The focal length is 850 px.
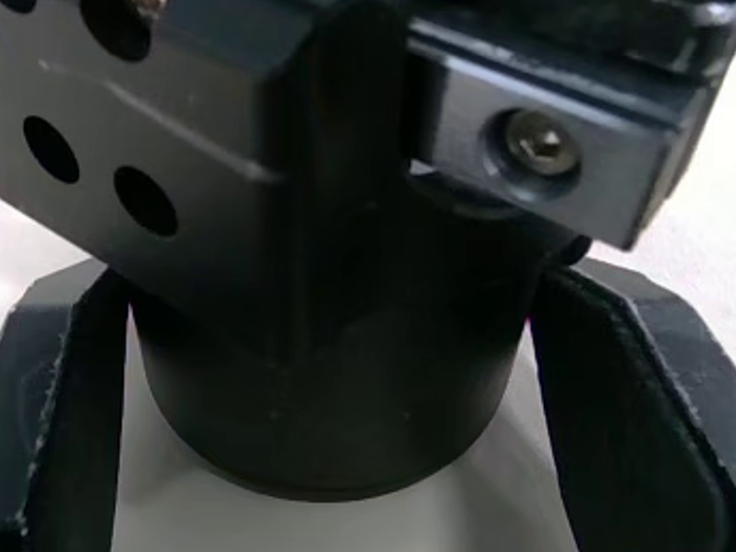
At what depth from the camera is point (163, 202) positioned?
0.06 meters

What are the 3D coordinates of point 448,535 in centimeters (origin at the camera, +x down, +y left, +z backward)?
(2.9, -0.9, -10.0)

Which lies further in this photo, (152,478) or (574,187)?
(152,478)

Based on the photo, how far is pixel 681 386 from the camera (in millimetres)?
69

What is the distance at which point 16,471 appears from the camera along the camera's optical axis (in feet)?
0.19

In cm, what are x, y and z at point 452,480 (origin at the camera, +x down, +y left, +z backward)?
(2.4, -1.0, -10.4)

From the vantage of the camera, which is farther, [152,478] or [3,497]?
[152,478]

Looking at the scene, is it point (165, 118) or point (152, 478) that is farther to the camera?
point (152, 478)

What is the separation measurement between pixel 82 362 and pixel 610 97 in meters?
0.05

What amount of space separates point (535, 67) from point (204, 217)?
25 mm

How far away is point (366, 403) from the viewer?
8.1 centimetres

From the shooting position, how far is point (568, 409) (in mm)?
86

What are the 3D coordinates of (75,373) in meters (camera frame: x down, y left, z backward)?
(0.008, 0.024, -0.068)

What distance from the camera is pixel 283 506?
0.329 ft

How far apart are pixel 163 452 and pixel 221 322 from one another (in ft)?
0.14

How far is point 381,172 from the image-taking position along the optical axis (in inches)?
2.38

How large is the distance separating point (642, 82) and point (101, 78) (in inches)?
1.45

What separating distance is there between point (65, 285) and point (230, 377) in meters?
0.02

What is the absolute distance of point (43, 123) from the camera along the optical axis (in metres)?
0.06

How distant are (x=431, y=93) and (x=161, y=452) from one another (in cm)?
6.3

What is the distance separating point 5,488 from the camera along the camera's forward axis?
5.7cm
